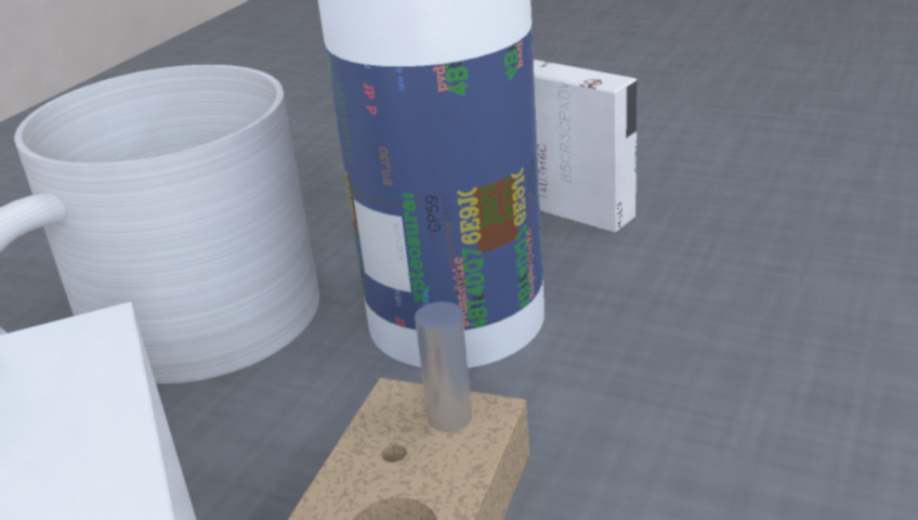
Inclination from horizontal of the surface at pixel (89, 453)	0°
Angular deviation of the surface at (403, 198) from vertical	0°
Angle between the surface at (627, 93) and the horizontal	89°
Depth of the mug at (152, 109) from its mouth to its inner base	0.079 metres
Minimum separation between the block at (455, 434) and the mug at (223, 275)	0.062 metres
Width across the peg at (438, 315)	0.012 metres
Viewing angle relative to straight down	60°
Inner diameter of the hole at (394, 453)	0.007 metres
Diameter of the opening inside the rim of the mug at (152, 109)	0.083 metres
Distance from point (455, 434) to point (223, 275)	0.100 metres
